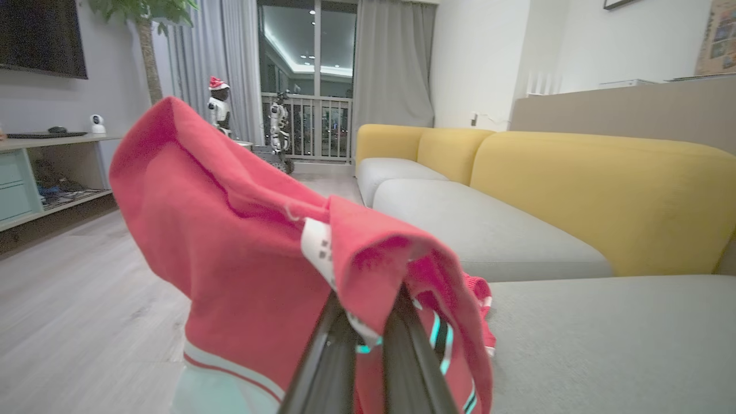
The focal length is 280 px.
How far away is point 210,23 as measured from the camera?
3236mm

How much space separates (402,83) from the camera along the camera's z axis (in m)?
3.68

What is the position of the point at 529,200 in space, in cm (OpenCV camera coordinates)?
(72.3, -3.1, 128.2)

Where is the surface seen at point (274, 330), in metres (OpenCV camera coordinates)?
(-0.037, 0.050, 0.115)

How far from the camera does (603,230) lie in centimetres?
89.8

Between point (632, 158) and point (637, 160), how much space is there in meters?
0.02

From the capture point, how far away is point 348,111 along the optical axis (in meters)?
4.01

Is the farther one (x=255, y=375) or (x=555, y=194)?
(x=555, y=194)

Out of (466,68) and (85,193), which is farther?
(466,68)

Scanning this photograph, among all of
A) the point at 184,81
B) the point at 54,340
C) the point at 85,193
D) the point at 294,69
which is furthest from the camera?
the point at 294,69

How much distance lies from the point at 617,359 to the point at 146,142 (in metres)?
0.59

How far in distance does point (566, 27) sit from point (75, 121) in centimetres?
358.0

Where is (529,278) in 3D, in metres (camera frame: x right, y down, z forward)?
(0.431, 0.190, 0.767)

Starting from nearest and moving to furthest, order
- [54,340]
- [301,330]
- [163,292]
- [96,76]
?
[301,330], [54,340], [163,292], [96,76]

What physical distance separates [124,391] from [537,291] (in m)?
1.01

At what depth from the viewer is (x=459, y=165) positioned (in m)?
2.00

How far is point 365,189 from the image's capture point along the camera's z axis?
215.3cm

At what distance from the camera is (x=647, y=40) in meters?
1.44

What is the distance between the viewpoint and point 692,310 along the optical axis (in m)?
0.54

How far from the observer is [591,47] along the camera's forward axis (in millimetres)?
1782

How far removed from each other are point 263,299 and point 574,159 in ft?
4.11

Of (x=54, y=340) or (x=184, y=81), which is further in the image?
(x=184, y=81)

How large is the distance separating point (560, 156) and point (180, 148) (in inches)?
51.52
